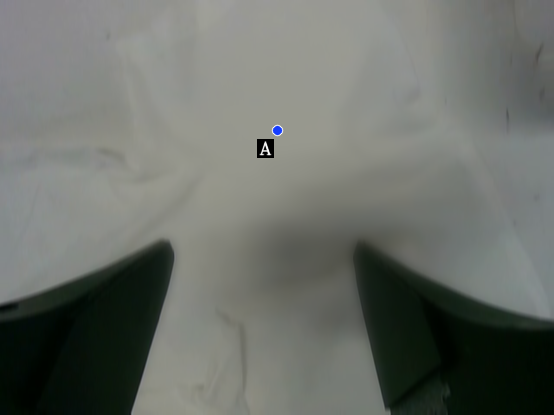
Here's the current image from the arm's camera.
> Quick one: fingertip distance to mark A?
4.4 in
